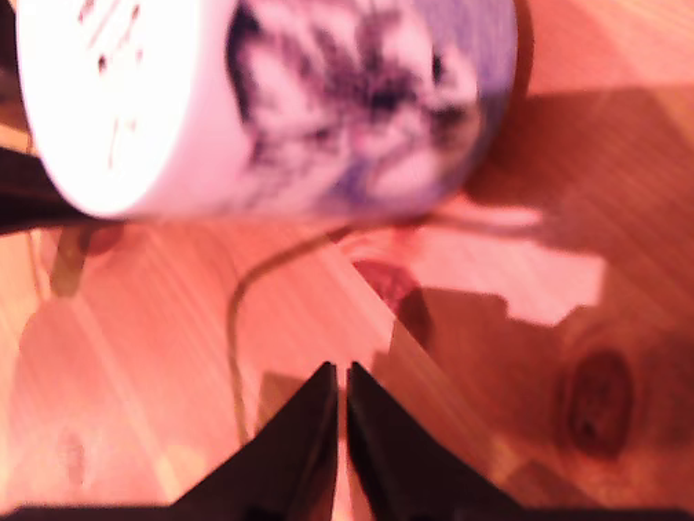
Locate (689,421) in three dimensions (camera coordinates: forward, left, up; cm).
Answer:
(13.0, -6.9, -3.3)

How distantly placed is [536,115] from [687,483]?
8.8 cm

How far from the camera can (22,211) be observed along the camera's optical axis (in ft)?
0.58

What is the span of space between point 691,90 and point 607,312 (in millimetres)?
51

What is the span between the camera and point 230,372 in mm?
200

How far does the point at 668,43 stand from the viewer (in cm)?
14.1

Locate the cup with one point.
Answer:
(282, 69)

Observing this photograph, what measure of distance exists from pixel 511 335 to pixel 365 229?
51mm

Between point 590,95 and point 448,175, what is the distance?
44mm

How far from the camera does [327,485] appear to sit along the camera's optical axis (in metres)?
0.11

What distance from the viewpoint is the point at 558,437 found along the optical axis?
0.14m

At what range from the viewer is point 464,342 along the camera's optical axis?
15.9cm

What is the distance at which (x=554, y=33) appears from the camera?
0.512 ft

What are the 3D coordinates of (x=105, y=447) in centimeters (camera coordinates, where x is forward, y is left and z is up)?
(22.8, 8.8, -6.8)

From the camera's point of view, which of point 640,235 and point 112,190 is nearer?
point 112,190

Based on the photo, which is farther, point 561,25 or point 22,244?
point 22,244

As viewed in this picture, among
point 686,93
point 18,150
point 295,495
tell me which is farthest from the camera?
point 18,150

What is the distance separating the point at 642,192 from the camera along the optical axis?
141 mm
